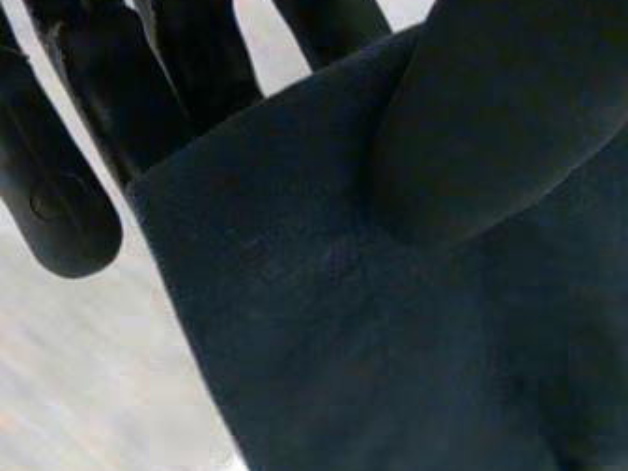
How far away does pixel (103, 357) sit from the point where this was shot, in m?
approximately 0.63 metres
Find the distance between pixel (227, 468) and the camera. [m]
approximately 0.66 metres
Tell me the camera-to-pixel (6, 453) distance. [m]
approximately 0.60 metres
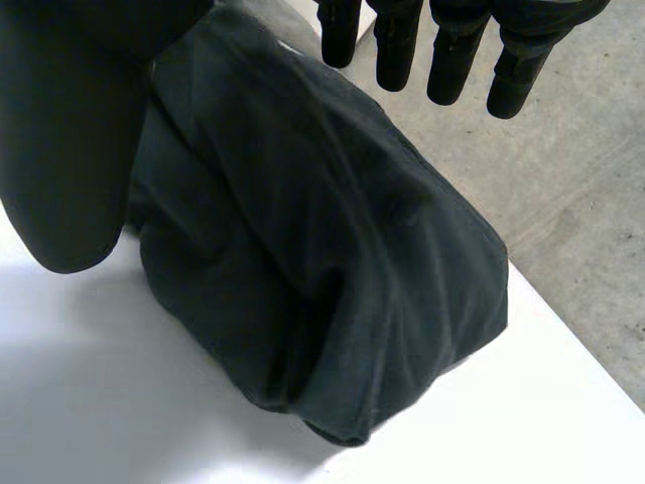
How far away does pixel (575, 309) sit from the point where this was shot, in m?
approximately 0.62 metres
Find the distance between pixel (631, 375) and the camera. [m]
approximately 0.57 metres
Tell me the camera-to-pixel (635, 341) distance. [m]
approximately 0.57 metres
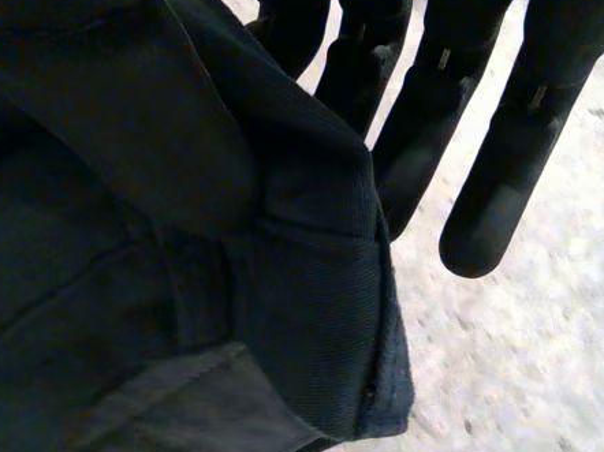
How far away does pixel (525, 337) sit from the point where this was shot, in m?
approximately 0.62 metres
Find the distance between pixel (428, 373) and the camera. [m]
approximately 0.59 metres
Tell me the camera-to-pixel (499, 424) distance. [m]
approximately 0.57 metres
